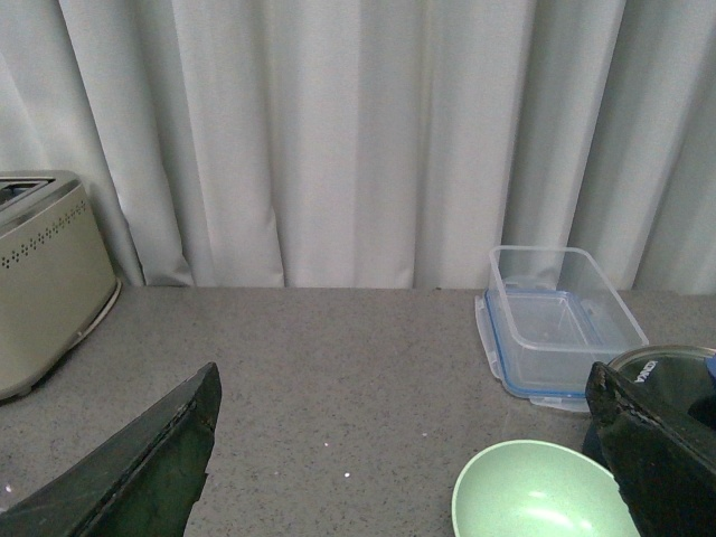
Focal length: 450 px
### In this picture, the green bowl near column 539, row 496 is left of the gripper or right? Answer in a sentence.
That's right.

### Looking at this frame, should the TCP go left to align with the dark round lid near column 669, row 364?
no

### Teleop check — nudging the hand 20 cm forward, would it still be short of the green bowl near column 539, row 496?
no

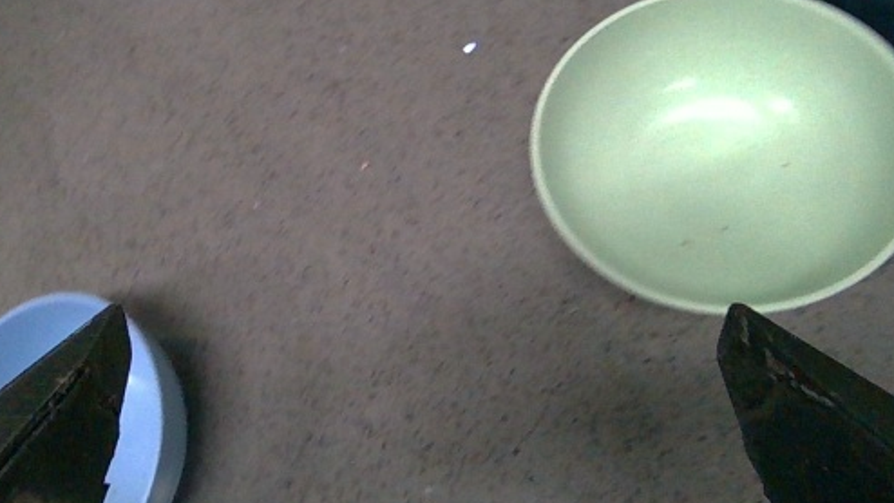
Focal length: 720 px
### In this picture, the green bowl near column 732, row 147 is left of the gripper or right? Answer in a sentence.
That's right.

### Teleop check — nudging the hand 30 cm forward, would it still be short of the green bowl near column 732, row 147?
no

